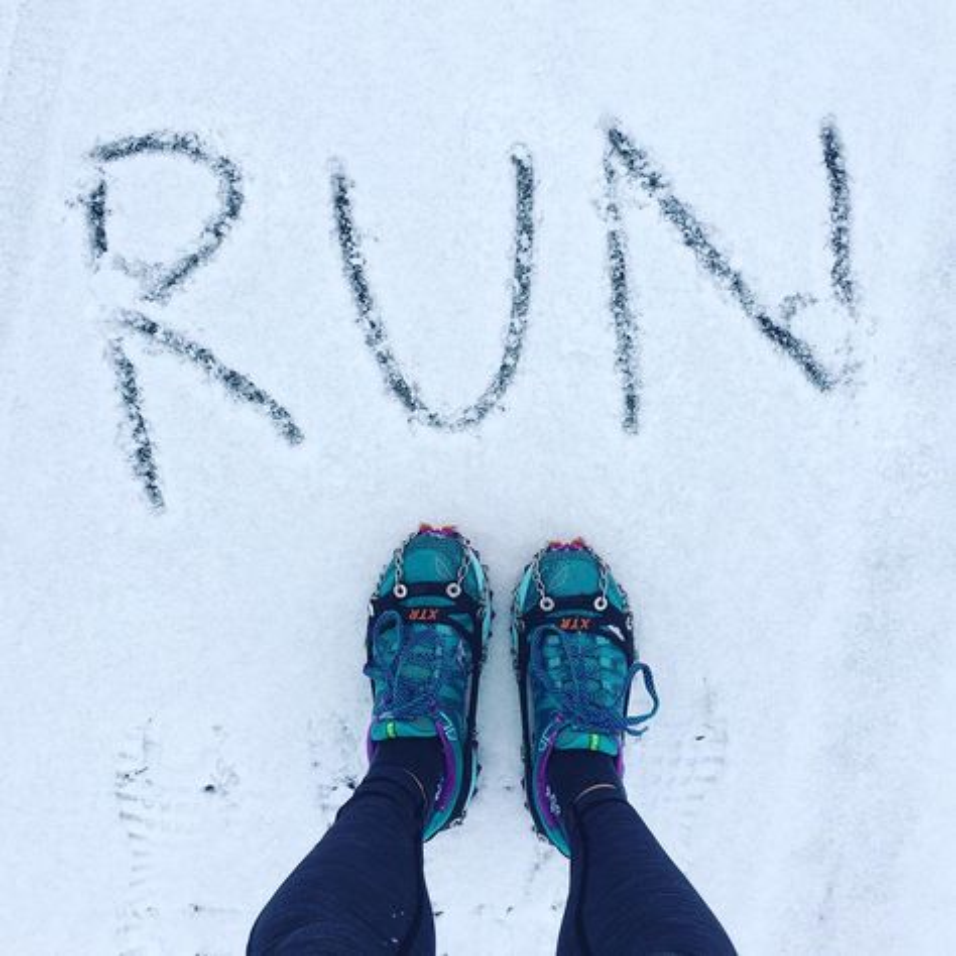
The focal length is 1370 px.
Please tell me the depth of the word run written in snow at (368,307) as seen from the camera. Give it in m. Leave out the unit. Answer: 1.159
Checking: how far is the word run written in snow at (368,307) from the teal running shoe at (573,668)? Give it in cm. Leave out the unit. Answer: 34.9
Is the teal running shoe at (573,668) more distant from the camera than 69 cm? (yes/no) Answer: Yes
